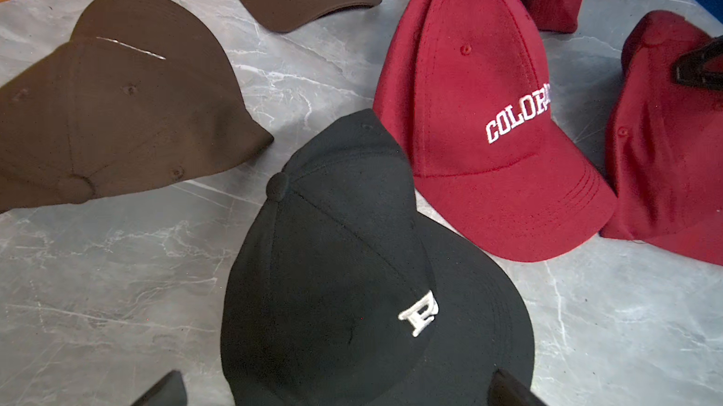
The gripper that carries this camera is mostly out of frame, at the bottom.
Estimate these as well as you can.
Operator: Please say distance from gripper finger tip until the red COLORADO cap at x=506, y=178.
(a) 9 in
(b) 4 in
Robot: a
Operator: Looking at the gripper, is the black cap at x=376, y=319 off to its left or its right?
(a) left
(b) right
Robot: b
